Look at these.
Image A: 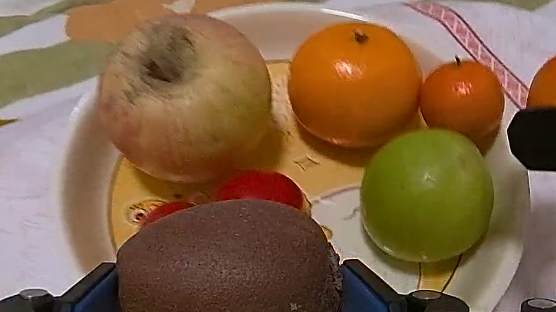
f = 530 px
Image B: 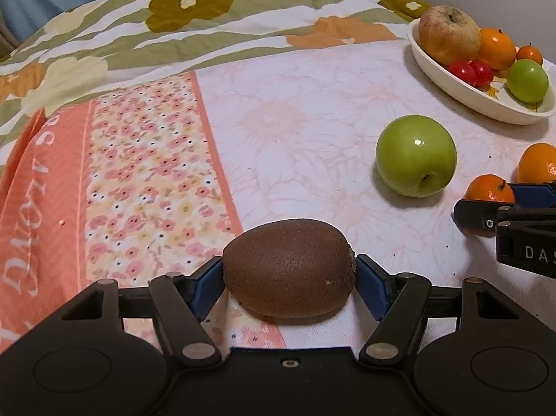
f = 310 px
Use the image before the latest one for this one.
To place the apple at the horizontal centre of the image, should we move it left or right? right
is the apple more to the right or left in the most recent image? right
